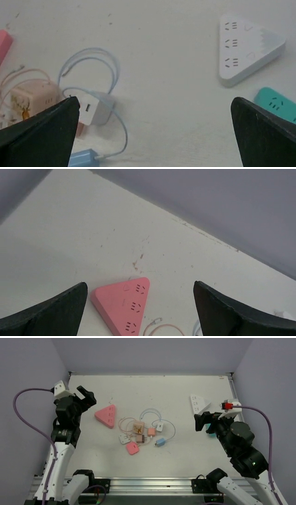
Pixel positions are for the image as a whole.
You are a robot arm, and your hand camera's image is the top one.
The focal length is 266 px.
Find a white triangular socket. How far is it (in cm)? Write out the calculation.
Location: (250, 49)
Edge pixels: (218, 50), (283, 50)
Size in pixels = 283 - 218 = 65 px
Actual size ≈ 11.5 cm
Depth = focal length × actual size / size in pixels = 266 × 11.5 / 65 = 47.1 cm
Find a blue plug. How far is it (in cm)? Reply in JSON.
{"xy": [83, 161], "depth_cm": 41.4}
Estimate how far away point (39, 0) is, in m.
0.676
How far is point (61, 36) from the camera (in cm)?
60.4
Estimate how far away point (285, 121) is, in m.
0.106
